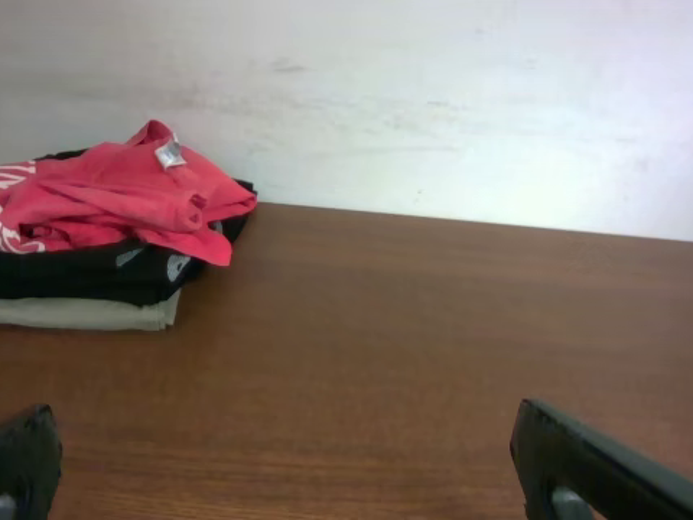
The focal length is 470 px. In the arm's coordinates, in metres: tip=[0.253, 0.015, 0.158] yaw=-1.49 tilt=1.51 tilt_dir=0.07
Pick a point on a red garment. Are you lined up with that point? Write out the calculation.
Red garment: at (101, 197)
Where the gripper would land if lowered straight down: below the picture
Gap right in the picture ~ -0.155 m
Gap up in the picture ~ 0.309 m
Picture right, in the arm's axes = (cos(yaw), sin(yaw)) = (cos(-1.49), sin(-1.49)) = (0.081, -0.997)
Picture up, in the arm's axes = (-sin(yaw), cos(yaw)) = (0.997, 0.081)
Move = gap right * picture right + gap up * picture up = -0.155 * (0.081, -0.997) + 0.309 * (0.997, 0.081) = (0.296, 0.180) m
New position = tip + move = (0.253, 0.015) + (0.296, 0.180) = (0.549, 0.195) m
Length of the move = sqrt(0.296**2 + 0.180**2) = 0.346 m
Lined up (within 0.02 m)? 0.346 >= 0.02, so no
